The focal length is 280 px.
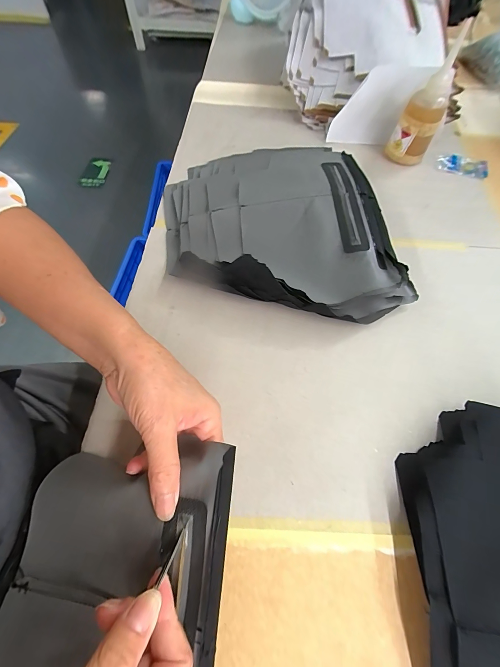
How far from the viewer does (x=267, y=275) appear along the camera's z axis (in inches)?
12.17

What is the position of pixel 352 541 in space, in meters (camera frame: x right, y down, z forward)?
(0.086, 0.173, 0.237)

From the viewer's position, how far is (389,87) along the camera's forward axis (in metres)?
0.47

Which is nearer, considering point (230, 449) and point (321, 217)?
point (230, 449)

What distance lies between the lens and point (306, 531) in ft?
0.78

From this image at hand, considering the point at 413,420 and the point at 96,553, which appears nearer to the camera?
the point at 96,553

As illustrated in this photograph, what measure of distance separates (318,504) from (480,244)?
1.405ft

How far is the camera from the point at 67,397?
410mm

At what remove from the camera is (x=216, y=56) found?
71.8cm

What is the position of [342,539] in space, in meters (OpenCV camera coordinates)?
(0.077, 0.172, 0.238)

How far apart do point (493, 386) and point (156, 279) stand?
1.324 ft

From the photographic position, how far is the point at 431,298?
0.37 meters

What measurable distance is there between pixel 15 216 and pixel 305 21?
1.956ft

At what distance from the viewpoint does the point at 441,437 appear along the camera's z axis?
282 mm

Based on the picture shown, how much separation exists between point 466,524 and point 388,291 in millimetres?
218

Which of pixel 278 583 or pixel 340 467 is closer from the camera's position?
pixel 278 583

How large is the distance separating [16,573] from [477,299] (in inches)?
21.60

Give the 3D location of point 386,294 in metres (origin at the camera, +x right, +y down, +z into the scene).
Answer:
(0.153, -0.044, 0.320)

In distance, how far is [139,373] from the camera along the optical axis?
20.1 cm

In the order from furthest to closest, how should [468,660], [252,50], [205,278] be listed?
[252,50]
[205,278]
[468,660]

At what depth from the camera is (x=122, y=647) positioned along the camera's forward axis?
0.14 m

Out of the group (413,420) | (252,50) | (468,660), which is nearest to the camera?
(468,660)

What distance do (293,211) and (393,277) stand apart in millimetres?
149
